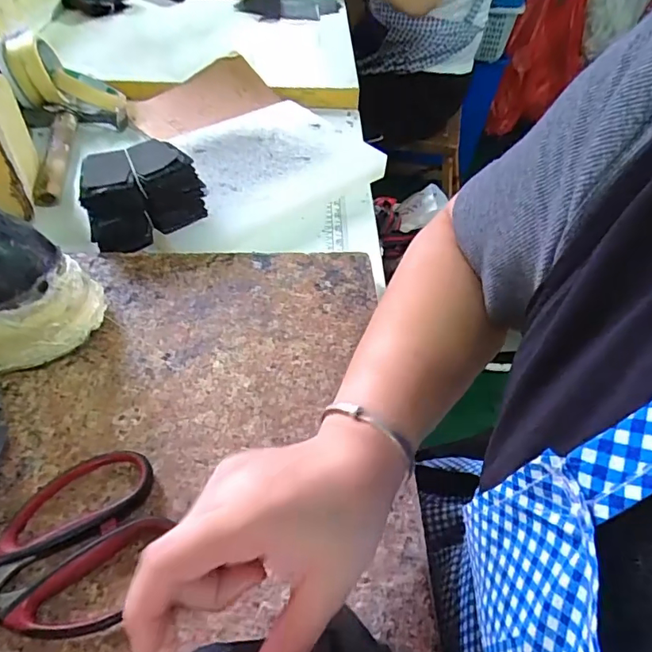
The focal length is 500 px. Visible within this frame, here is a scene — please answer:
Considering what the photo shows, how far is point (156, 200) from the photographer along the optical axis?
1.553 feet

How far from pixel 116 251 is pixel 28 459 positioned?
218 mm

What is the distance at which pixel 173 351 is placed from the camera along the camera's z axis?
40.2 centimetres

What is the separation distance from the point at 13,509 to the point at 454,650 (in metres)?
0.297

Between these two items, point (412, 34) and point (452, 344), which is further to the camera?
point (412, 34)

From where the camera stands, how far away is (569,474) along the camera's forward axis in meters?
0.159

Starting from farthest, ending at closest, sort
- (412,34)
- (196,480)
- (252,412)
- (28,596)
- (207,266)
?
(412,34)
(207,266)
(252,412)
(196,480)
(28,596)

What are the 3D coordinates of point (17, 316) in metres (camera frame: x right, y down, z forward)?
(-0.215, -0.007, 0.354)

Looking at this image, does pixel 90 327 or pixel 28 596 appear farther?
pixel 90 327

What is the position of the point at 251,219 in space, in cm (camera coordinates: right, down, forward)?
(-8.1, -11.6, 54.4)

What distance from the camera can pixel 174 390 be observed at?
378 millimetres

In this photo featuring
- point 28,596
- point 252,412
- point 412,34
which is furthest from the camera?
point 412,34

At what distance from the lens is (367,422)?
264mm

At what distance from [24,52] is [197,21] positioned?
41.1 cm

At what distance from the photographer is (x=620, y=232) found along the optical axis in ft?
0.568

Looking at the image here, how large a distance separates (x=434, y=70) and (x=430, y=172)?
511 mm

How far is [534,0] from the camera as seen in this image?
1473 millimetres

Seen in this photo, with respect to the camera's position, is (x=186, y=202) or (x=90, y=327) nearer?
(x=90, y=327)

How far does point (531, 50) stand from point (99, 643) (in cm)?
193.5

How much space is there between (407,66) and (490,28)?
45.0 centimetres

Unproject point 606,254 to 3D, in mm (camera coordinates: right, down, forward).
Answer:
(101, -26, 177)

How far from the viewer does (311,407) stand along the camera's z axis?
375mm

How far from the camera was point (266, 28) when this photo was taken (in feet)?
3.031
